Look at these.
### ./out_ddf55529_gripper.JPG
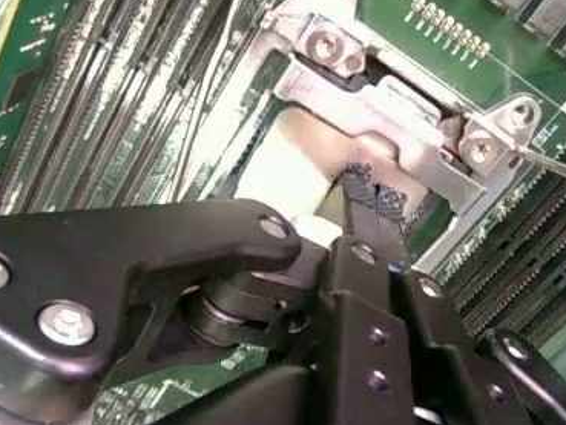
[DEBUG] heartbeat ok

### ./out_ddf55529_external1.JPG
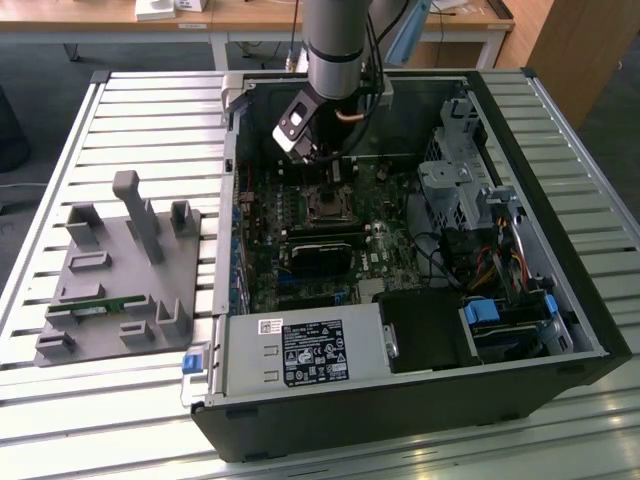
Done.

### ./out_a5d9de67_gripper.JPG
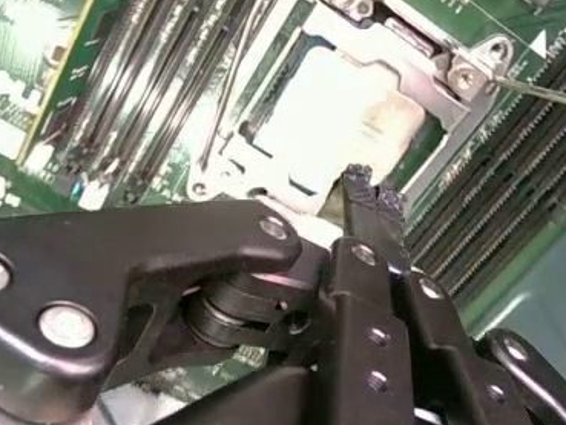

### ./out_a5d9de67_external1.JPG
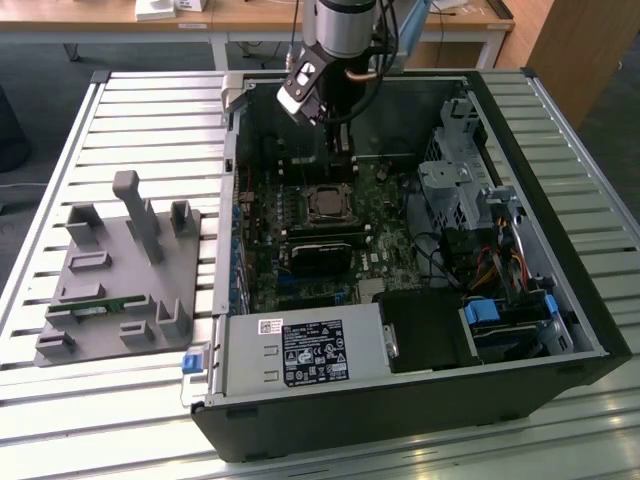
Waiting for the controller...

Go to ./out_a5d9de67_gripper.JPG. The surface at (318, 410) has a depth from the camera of 3.0 in.
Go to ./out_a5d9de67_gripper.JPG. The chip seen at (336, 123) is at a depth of 7.7 in.
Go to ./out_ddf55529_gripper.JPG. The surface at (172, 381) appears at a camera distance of 7.9 in.
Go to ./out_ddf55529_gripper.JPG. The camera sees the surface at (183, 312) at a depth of 4.4 in.
